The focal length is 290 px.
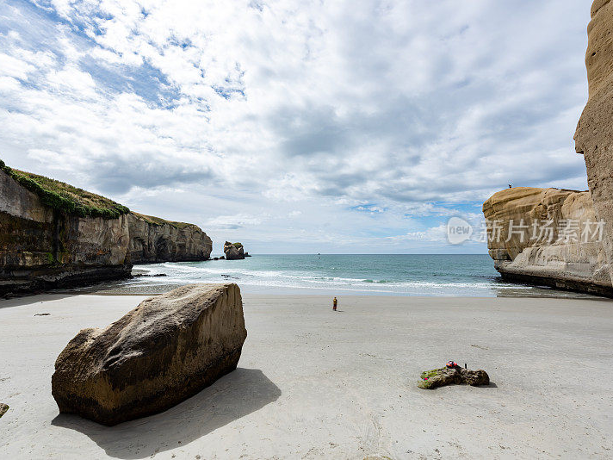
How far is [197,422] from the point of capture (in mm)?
4125

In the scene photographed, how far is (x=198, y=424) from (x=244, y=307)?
12.1 meters

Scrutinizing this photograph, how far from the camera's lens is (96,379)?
395cm

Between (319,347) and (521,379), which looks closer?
(521,379)

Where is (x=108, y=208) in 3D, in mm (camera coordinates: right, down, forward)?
(-22651, -2506, 31558)

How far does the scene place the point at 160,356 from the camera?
14.0 ft

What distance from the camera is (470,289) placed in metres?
30.4

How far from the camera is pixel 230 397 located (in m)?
4.94

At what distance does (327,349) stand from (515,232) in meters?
38.4

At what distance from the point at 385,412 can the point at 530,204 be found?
130 ft

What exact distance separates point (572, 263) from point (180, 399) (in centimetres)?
3368

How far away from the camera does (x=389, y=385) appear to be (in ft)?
18.6

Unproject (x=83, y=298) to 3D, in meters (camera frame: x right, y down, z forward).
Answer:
(-14.61, 4.48, 18.00)

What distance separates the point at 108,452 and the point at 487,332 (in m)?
11.6

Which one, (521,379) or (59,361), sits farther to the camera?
(521,379)

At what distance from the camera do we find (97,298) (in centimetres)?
1836

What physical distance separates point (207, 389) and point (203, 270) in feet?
166

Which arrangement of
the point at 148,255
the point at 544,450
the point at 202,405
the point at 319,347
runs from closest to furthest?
the point at 544,450 < the point at 202,405 < the point at 319,347 < the point at 148,255

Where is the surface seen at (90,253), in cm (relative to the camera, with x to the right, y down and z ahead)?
(-2175, 238, 2769)

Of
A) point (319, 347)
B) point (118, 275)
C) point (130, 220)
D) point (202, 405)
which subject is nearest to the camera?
point (202, 405)

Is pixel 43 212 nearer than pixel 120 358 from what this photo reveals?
No

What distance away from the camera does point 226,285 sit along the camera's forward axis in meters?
5.82

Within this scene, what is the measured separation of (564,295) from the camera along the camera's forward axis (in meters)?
24.2
